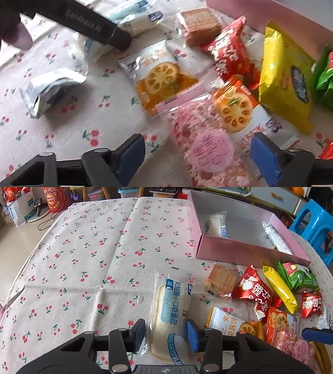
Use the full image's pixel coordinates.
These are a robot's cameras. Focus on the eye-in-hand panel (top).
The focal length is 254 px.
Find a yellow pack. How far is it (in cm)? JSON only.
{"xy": [284, 73], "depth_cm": 18.8}
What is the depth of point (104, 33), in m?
0.172
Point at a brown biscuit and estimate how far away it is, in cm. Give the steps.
Position in the image: (200, 24)
Opposite edges: (184, 30), (220, 23)
Size in the image = √((220 − 184)² + (30 − 23)²) = 37 px
True size ≈ 3.7 cm
Depth = focal length × true size ÷ size in the image = 254 × 3.7 ÷ 37 = 25.4 cm
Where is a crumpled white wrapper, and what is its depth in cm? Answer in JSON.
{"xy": [49, 87], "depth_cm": 19.1}
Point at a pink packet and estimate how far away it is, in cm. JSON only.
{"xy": [212, 148], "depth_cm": 15.3}
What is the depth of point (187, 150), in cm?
15.9
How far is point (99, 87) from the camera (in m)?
0.216
